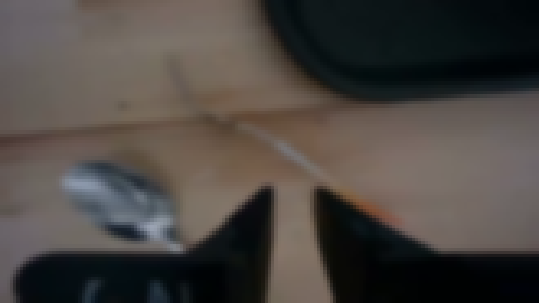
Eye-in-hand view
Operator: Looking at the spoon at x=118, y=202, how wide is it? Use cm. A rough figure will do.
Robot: 4 centimeters.
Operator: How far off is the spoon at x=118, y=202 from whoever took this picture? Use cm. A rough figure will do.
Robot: 15 centimeters.
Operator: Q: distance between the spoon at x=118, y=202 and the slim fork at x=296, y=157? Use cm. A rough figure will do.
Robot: 11 centimeters.
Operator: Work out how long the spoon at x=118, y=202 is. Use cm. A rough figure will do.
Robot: 7 centimeters.
